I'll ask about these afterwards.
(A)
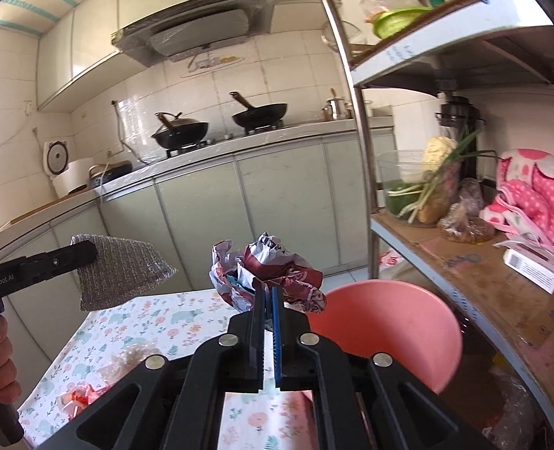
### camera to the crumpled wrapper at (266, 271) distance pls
~14.7 cm

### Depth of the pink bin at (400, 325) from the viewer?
~33.1 cm

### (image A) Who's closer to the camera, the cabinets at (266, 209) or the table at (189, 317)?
the table

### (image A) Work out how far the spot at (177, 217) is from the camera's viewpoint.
~106.9 cm

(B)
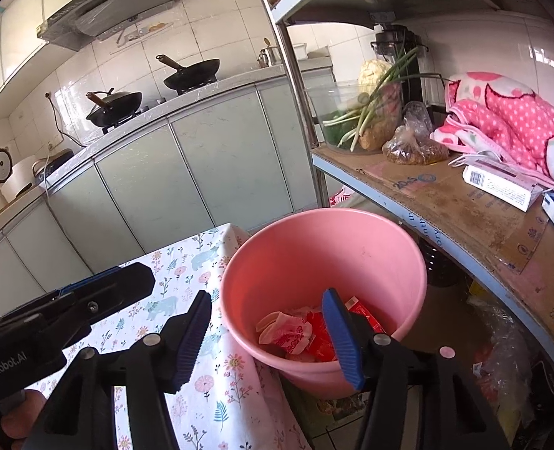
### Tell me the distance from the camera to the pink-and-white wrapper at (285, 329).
~29.1 cm

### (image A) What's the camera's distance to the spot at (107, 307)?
~15.1 cm

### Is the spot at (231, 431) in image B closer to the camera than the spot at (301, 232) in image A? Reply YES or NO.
YES

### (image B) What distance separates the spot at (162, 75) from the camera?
~116.3 cm

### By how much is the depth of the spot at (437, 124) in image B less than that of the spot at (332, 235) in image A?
66.8 cm

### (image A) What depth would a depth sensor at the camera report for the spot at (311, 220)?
~112.9 cm

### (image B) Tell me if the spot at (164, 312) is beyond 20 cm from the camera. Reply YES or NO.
YES

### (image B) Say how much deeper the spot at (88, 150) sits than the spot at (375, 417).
~72.4 cm

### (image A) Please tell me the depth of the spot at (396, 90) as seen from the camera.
~86.7 cm

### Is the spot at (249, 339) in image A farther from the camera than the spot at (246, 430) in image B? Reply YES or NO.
NO

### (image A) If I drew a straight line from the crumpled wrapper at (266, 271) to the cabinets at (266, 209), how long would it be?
~95.3 cm

